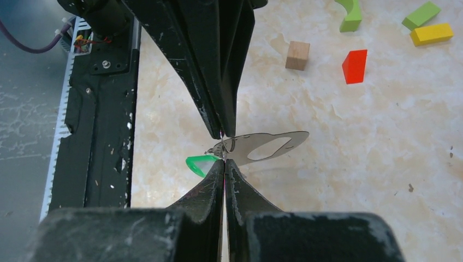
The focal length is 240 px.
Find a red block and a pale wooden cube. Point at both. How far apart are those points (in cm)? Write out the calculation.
Red block: at (354, 63), depth ≈ 34.4 cm
Pale wooden cube: at (298, 51), depth ≈ 35.1 cm
Offset in the image plane ≈ 8.3 cm
Depth offset = 35.1 - 34.4 = 0.7 cm
Total distance = √(offset in the image plane² + depth offset²) = √(8.3² + 0.7²) = 8.3 cm
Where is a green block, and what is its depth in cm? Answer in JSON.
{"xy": [409, 22], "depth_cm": 37.2}
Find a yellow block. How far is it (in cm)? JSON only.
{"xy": [433, 34], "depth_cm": 35.7}
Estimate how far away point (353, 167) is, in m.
0.320
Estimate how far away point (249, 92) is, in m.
0.371
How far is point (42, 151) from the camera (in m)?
0.368
